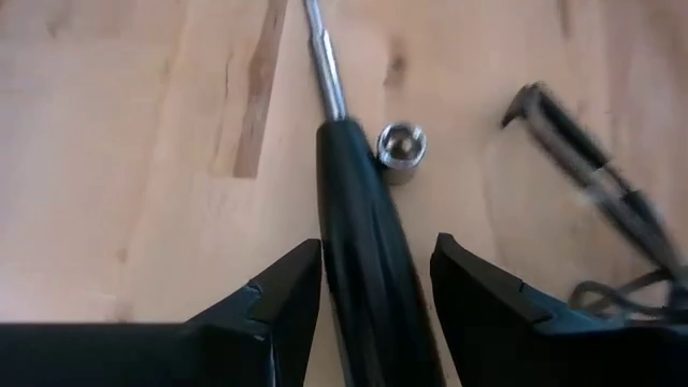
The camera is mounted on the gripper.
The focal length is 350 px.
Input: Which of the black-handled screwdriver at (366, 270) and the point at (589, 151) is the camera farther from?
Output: point at (589, 151)
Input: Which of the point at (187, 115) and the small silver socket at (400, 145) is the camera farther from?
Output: point at (187, 115)
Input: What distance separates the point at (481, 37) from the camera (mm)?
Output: 145
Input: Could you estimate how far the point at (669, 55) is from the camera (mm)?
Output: 140
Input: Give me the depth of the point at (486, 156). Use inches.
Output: 5.2
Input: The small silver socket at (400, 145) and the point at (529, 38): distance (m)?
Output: 0.081
